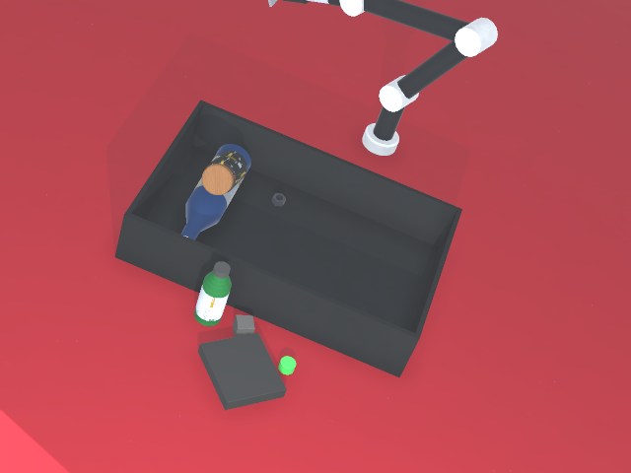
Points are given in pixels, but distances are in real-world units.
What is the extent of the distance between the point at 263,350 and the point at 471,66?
120.4cm

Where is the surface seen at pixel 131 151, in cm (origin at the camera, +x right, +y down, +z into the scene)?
(-39.2, -18.2, 254.8)

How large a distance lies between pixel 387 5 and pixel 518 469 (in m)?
1.030

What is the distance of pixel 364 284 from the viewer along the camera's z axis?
2.451 m

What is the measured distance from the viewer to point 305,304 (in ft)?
7.394

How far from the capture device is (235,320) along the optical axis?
7.442ft

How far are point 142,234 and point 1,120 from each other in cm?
47.5

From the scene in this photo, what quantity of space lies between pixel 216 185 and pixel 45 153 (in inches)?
15.69

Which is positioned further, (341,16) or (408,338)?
(341,16)

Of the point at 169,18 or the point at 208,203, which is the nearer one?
the point at 208,203

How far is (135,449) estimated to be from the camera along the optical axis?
2.038m

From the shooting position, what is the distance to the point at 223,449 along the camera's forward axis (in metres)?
2.085

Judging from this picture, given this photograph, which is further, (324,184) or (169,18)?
(169,18)

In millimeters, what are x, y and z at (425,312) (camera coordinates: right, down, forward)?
(209, 145, 2275)

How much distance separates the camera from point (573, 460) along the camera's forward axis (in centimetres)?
227.7

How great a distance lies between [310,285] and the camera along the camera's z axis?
2409 millimetres

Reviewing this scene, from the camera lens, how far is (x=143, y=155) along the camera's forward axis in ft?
8.362
